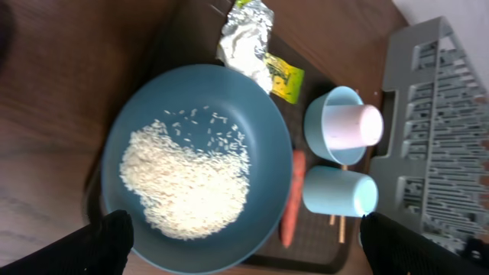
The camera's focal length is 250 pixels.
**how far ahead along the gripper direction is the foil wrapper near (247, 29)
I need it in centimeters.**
23.4 cm.

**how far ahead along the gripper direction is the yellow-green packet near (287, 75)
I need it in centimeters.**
27.9 cm.

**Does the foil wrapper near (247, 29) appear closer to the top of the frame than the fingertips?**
Yes.

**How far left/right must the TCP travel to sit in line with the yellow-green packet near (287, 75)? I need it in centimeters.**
Right: 5.8 cm.

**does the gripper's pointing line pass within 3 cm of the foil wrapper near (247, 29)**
No.

